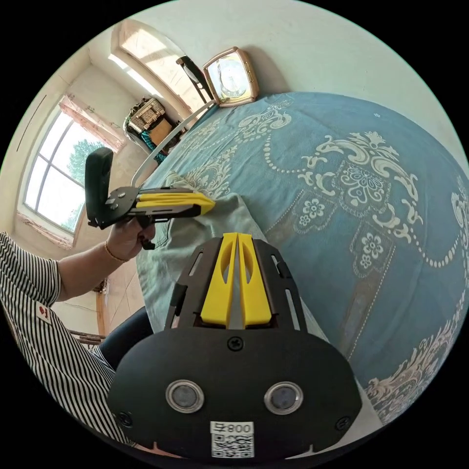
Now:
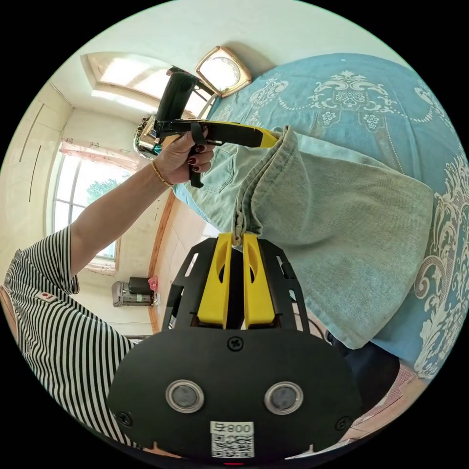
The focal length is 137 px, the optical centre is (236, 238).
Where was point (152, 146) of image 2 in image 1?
[140, 131]
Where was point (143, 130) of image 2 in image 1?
[138, 111]
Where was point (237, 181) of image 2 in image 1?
[169, 249]
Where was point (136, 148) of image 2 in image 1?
[125, 127]
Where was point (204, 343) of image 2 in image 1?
on the gripper
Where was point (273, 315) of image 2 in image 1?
on the gripper
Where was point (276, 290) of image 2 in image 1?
on the gripper
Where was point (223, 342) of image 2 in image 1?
on the gripper
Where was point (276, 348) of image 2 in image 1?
on the gripper
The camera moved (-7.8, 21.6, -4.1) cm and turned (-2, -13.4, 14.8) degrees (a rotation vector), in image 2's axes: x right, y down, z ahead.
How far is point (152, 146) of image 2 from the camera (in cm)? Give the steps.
Same point in image 1: (140, 131)
Lens distortion: too large to triangulate
Depth ~ 163.9 cm
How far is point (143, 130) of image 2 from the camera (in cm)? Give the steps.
Same point in image 1: (138, 111)
Lens distortion: too large to triangulate
Depth ~ 138.9 cm
